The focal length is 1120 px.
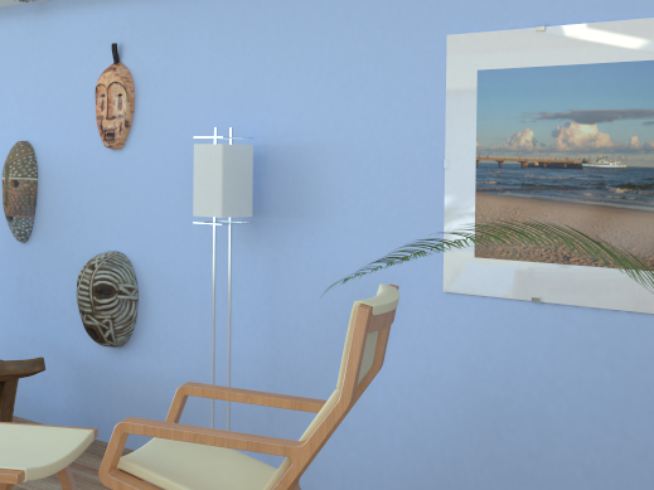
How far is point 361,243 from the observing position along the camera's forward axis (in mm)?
4369

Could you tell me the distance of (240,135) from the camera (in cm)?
479

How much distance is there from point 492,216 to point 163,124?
1.83 metres

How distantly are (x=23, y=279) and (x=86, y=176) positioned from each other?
0.78 m

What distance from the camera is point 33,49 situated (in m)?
5.78

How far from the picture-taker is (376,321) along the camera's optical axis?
3272 mm

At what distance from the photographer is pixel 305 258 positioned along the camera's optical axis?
457cm

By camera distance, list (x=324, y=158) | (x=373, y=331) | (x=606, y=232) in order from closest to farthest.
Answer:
(x=373, y=331) → (x=606, y=232) → (x=324, y=158)

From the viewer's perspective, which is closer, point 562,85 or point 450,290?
point 562,85

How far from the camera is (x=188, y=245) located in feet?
16.5

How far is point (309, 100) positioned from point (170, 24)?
94 cm

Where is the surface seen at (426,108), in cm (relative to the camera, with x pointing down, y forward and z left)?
(-51, 413, -37)

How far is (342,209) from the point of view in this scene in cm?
443

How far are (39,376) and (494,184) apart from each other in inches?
117

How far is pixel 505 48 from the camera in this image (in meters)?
3.88

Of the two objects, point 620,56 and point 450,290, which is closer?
point 620,56

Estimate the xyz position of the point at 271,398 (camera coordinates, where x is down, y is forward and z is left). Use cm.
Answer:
(52, 381, 19)

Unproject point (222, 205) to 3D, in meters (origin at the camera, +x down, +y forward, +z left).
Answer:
(-0.16, 4.52, 0.42)

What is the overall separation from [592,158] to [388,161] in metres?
0.86

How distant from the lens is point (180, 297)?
5.09 meters

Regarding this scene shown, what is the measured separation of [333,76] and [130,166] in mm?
1328

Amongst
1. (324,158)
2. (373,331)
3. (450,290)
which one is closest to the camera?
(373,331)

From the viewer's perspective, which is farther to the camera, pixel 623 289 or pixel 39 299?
pixel 39 299
